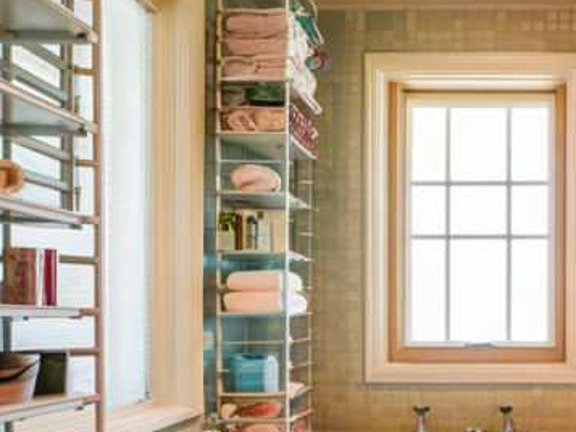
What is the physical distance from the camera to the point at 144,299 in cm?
230

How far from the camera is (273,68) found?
7.68 feet

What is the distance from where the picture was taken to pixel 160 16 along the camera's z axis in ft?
8.07

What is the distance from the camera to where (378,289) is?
262 centimetres

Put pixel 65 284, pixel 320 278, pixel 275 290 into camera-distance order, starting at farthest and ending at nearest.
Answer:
pixel 320 278
pixel 275 290
pixel 65 284

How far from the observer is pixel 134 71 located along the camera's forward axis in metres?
2.35

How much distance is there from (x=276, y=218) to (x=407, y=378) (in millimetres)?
820

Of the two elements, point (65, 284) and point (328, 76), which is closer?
point (65, 284)

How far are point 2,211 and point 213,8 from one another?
143cm

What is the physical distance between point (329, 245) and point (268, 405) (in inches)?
28.8

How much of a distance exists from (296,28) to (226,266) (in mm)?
871

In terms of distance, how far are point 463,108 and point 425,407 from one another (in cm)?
129

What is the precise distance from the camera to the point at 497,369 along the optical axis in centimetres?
240

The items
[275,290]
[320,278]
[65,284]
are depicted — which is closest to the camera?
[65,284]

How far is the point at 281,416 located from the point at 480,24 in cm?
174

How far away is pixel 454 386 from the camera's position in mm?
2439

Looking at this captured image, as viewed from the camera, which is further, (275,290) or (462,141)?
(462,141)

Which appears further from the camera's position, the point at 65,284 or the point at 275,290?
the point at 275,290

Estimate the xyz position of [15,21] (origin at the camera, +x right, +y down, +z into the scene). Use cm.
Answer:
(-47, -35, 148)

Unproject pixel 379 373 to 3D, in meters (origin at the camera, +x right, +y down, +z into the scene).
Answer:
(0.37, 0.64, 2.55)

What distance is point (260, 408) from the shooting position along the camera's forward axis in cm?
229

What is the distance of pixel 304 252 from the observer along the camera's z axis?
2706 millimetres

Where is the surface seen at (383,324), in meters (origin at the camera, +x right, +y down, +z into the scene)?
(0.40, 0.45, 2.60)
